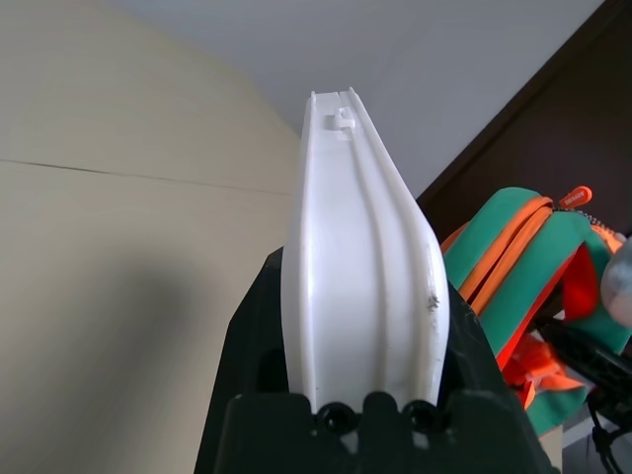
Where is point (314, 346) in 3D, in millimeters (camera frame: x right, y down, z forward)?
(-1, 20, 74)

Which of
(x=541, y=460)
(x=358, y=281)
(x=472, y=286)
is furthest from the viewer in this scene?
(x=472, y=286)

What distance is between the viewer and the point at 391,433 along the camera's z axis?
0.193 ft

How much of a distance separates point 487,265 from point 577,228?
73 millimetres

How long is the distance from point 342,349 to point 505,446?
0.099ft

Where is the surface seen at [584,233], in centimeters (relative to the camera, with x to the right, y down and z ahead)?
(20.0, -0.5, 29.1)

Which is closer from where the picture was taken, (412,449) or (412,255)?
(412,449)

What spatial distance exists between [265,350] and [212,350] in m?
0.275

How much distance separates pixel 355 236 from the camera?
0.084 metres

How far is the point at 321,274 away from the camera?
0.079 metres

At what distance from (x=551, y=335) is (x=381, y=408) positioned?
1.029 feet

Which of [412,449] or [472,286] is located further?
[472,286]

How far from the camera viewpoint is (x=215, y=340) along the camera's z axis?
34.2 cm

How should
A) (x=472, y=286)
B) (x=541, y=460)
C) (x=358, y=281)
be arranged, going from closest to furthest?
(x=541, y=460), (x=358, y=281), (x=472, y=286)

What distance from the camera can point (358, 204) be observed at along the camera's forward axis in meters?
0.092

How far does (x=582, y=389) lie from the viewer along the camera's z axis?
311 millimetres

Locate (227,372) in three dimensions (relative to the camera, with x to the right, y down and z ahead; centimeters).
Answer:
(-1.7, 2.5, 7.5)

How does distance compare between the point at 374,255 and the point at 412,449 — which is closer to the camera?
the point at 412,449

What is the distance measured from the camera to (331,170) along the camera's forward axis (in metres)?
0.105

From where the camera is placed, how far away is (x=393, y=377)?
7.3 cm

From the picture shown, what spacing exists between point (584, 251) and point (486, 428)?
28.9 centimetres

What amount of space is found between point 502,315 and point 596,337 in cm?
8.9

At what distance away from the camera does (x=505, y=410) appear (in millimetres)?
62
